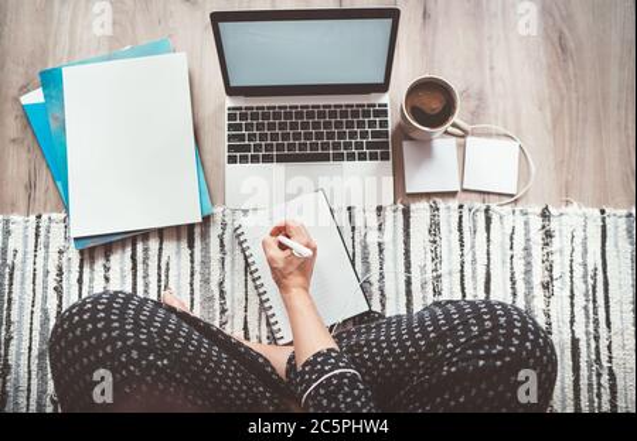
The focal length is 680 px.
How much is the width of the spiral notebook?

165 mm

How much is the width of the laptop?

298 mm

Before I go further, how long is the laptop keyboard?

263 mm

Report the point-to-point distance between the laptop keyboard at (309, 133) and the spiral notebook at (327, 265).

219 mm

Give me the range from the camera to the white coffee mug.

1061 mm

What's the camera depth reading for the laptop?

1128 mm

